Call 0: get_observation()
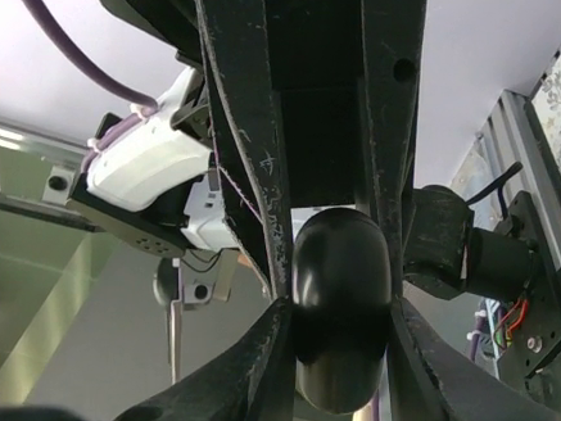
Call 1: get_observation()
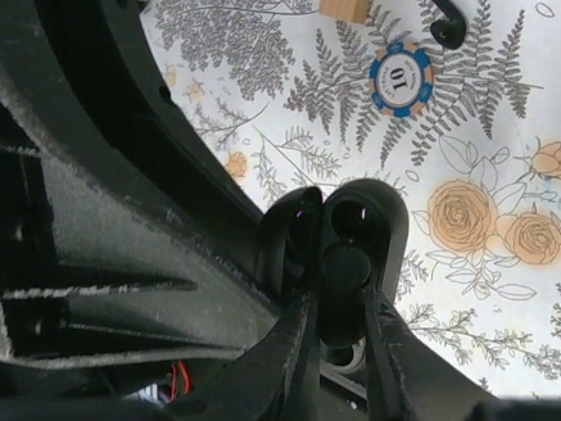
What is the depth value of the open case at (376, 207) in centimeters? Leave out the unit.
15.5

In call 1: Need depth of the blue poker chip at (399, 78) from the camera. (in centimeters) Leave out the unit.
29.8

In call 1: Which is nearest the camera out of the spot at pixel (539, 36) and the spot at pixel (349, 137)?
spot at pixel (539, 36)

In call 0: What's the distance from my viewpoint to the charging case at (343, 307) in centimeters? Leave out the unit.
12.2

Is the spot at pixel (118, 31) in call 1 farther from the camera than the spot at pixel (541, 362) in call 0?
No.

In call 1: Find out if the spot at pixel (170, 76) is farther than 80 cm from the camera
No.

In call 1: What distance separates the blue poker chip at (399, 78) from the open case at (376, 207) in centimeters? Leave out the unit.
16.3

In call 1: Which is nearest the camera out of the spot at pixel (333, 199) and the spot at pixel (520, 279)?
spot at pixel (333, 199)

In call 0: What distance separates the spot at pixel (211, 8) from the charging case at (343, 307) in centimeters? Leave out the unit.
10.3

